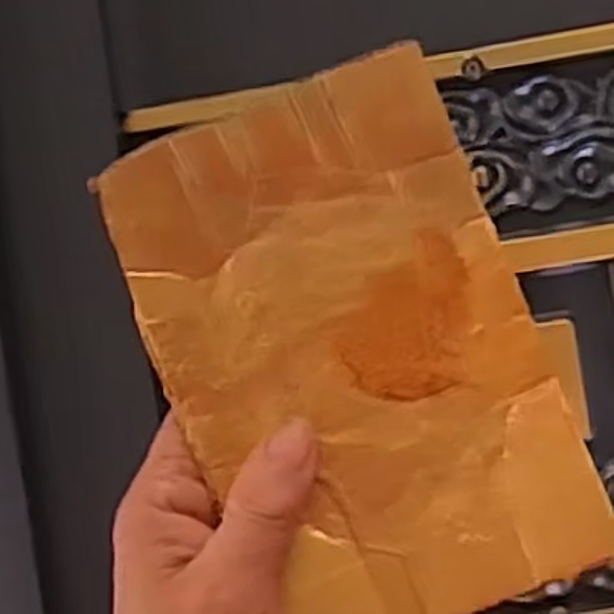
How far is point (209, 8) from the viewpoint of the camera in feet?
1.726

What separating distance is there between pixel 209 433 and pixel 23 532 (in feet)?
0.598

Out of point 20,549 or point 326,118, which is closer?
point 326,118

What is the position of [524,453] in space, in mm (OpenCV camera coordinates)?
(67, 45, 304)

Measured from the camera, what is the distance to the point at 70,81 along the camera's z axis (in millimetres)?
459

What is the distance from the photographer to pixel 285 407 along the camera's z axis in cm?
31.6

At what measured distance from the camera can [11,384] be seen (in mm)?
459

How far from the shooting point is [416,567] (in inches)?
12.20

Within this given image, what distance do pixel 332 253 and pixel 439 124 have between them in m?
0.052

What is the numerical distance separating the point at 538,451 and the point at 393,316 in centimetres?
6.1

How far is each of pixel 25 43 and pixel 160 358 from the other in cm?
21.5

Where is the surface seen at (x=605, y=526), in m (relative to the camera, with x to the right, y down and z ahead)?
(0.089, 0.065, 0.294)

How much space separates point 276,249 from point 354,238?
2.5 cm

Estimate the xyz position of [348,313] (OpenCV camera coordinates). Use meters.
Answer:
(0.013, 0.002, 0.314)

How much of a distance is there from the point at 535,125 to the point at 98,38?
0.669ft

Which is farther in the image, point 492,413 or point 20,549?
point 20,549

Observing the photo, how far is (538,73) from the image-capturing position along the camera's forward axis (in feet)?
1.461

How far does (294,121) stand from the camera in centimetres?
30.3

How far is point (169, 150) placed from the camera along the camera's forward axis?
30.5 cm

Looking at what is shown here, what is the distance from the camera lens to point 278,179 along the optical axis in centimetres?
30.9
